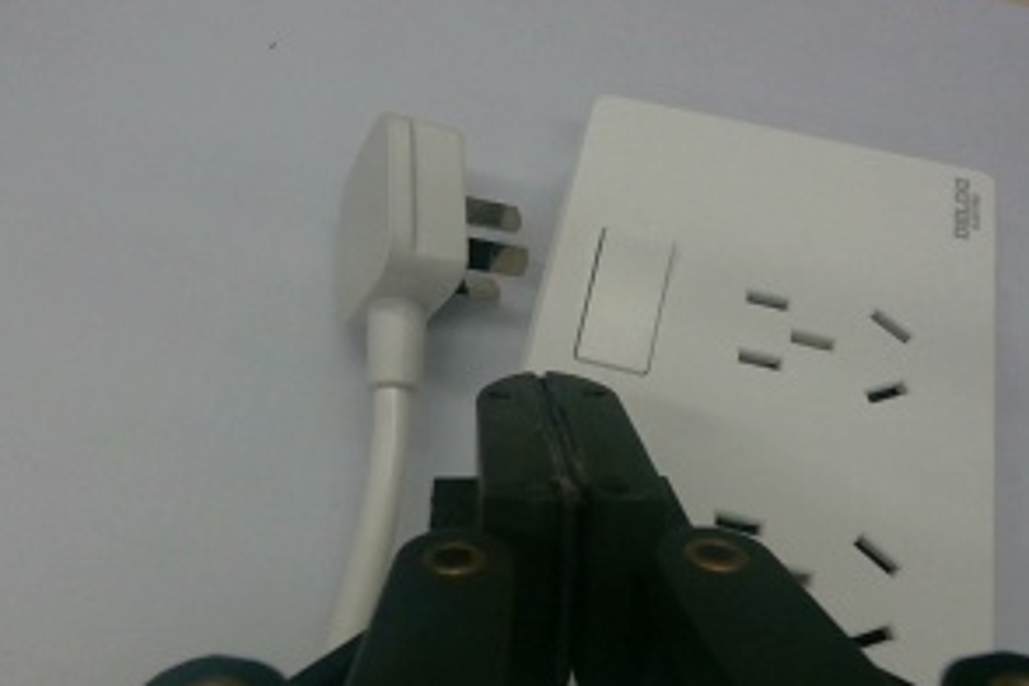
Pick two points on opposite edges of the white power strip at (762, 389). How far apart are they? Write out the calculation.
Real size ≈ 8.5 cm
Edges: (530, 341), (992, 437)
Size in pixels = √((992 − 530)² + (437 − 341)²) = 472 px
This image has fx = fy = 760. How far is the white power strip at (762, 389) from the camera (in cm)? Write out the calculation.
Distance from the camera = focal length × real size ÷ size in pixels = 760 × 8.5 ÷ 472 = 13.7 cm
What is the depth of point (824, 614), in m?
0.063
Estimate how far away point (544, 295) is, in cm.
14.7
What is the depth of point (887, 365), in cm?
14.1
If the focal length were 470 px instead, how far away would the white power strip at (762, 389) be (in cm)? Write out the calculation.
Distance from the camera = focal length × real size ÷ size in pixels = 470 × 8.5 ÷ 472 = 8.5 cm
